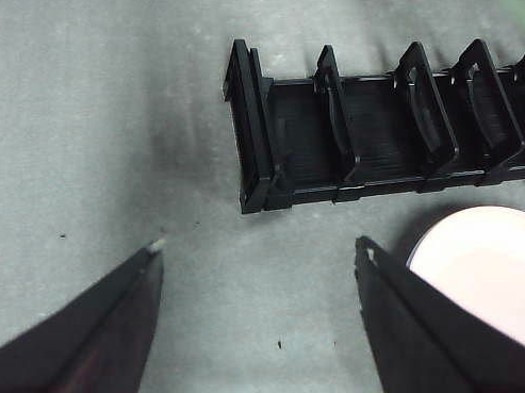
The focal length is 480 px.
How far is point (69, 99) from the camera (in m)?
0.416
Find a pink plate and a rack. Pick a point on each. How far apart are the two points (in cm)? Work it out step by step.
Pink plate: at (504, 264), depth ≈ 42.1 cm
Rack: at (327, 136), depth ≈ 43.0 cm
Gap in the image plane ≈ 18.7 cm
Depth gap = 43.0 − 42.1 = 0.9 cm
Distance = √(gap in the image plane² + depth gap²) = √(18.7² + 0.9²) = 18.7 cm
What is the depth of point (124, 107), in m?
0.422
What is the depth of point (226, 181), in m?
0.409
